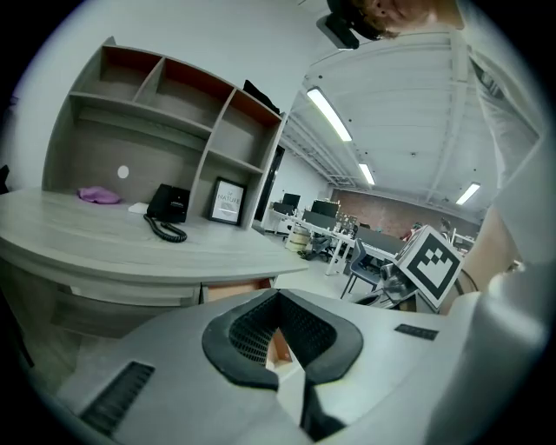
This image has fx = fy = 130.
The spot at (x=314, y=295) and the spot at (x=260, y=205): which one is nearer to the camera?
Of the spot at (x=260, y=205) and the spot at (x=314, y=295), the one nearer the lens is the spot at (x=314, y=295).

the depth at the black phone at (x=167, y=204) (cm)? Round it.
The black phone at (x=167, y=204) lies at roughly 35 cm from the camera.

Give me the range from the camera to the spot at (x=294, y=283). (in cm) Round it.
The camera's distance to the spot at (x=294, y=283) comes out to 168 cm.

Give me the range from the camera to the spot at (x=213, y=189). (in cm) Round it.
From the look of it, the spot at (x=213, y=189) is 57 cm from the camera.

